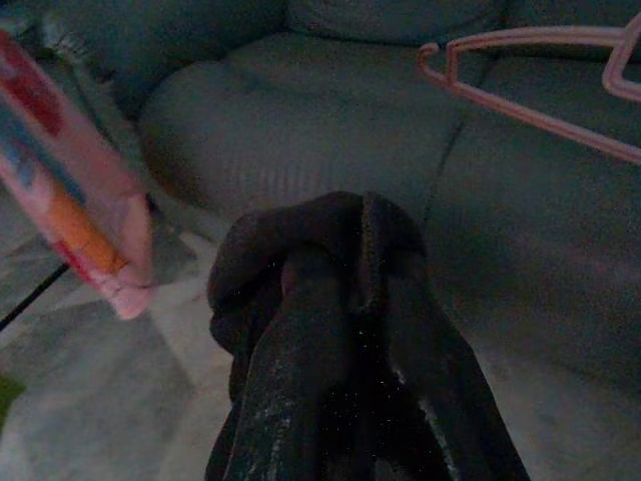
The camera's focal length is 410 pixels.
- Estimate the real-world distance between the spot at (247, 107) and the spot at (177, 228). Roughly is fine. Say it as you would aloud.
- fifty-four centimetres
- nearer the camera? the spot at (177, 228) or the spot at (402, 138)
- the spot at (402, 138)
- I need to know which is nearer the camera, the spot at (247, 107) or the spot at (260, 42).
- the spot at (247, 107)
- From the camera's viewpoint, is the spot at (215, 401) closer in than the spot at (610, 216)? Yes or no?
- no
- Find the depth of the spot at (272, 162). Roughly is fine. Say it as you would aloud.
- fifty-nine centimetres
